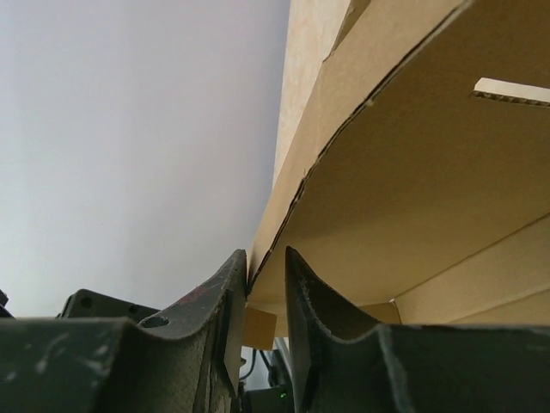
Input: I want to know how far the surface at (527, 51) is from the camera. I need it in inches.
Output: The camera is 3.3 in from the surface at (527, 51).
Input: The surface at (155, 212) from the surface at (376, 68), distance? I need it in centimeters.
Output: The distance is about 65.5 cm.
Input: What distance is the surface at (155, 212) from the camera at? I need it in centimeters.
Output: About 67.8 cm.
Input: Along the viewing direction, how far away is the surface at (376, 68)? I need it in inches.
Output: Its depth is about 3.1 in.
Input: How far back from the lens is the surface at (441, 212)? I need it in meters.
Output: About 0.153 m.
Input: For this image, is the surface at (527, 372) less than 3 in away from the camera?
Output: yes
